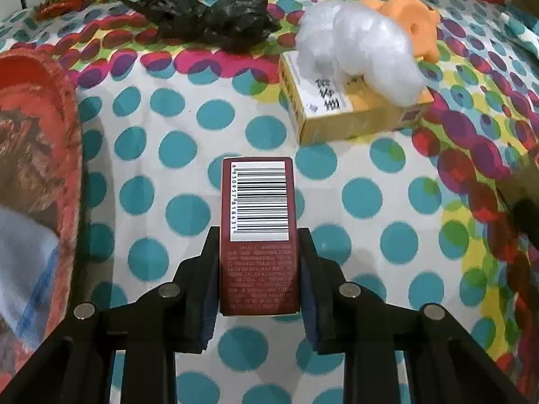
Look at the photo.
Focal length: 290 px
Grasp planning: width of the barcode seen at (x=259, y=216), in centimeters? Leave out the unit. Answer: 2.1
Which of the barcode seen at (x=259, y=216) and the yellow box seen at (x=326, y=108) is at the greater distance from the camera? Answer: yellow box
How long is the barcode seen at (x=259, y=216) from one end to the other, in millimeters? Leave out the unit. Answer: 29
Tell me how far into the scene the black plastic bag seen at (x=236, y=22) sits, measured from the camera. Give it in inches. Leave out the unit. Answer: 6.7
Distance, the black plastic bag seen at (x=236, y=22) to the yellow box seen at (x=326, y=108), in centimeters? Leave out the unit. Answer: 8.5
